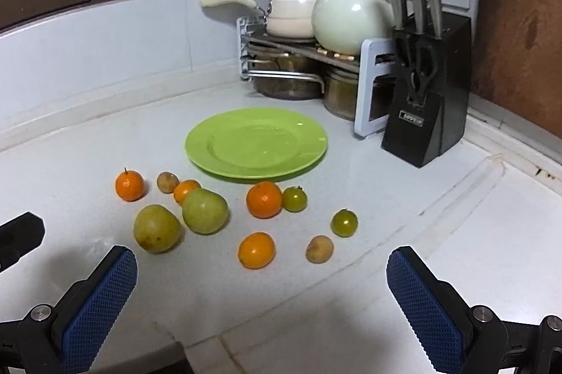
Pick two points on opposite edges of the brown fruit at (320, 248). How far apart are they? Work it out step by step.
True size ≈ 2.9 cm
Edges: (310, 262), (329, 238)
Size in pixels = sqrt((329 - 310)^2 + (262 - 238)^2) = 31 px
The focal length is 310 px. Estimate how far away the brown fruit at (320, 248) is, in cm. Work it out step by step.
Depth = focal length * true size / size in pixels = 310 * 2.9 / 31 = 29.0 cm
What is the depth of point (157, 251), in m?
0.287
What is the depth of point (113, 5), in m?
0.541
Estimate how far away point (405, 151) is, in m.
0.431
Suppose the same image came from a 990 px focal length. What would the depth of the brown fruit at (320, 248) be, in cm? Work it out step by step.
Depth = focal length * true size / size in pixels = 990 * 2.9 / 31 = 92.6 cm
